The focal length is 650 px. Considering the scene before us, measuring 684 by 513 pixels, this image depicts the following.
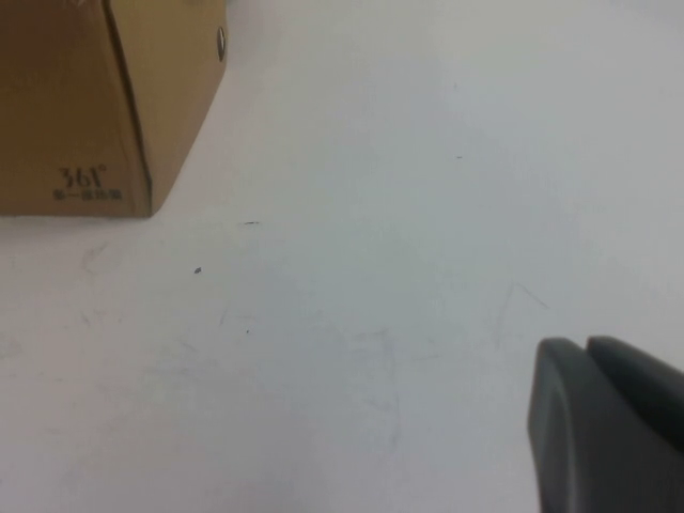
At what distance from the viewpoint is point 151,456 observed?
25.5 centimetres

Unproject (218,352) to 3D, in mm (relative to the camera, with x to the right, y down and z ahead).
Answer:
(-55, 37, 294)

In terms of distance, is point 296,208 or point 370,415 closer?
point 370,415

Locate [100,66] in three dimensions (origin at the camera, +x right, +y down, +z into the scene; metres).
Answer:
(-0.111, -0.095, 0.305)

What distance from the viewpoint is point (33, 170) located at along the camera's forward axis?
34.9cm

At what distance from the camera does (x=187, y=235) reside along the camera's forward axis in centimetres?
35.9

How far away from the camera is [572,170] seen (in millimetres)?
397

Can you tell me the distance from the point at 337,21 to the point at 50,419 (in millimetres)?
443

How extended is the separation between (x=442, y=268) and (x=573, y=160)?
0.135m

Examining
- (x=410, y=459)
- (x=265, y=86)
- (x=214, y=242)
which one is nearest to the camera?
(x=410, y=459)

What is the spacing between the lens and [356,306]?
0.314 metres

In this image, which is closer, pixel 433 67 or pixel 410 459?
pixel 410 459

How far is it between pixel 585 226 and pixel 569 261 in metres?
0.032

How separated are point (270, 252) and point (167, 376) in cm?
9.1

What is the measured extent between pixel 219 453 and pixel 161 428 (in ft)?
0.093

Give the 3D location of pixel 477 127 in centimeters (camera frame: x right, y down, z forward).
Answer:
(9.2, -9.6, 43.8)

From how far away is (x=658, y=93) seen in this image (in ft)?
1.531

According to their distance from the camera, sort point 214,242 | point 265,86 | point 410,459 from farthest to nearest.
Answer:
1. point 265,86
2. point 214,242
3. point 410,459

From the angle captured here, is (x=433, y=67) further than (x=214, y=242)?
Yes

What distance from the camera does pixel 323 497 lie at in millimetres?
241

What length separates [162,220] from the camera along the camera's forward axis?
37.0 centimetres

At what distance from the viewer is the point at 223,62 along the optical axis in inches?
19.65

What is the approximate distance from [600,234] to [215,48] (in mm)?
295
